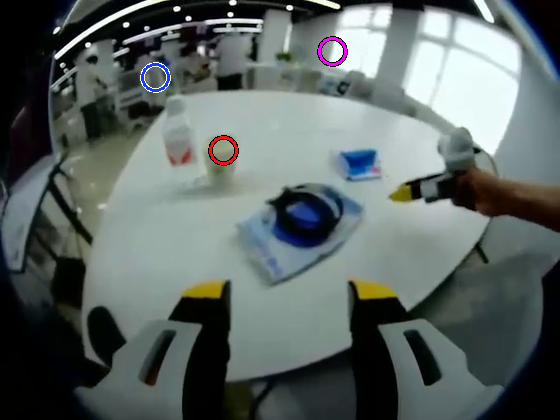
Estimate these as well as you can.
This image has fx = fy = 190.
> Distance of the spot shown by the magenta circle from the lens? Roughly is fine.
314 cm
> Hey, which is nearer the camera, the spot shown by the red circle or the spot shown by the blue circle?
the spot shown by the red circle
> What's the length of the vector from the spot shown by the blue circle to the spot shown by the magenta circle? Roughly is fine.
375 cm
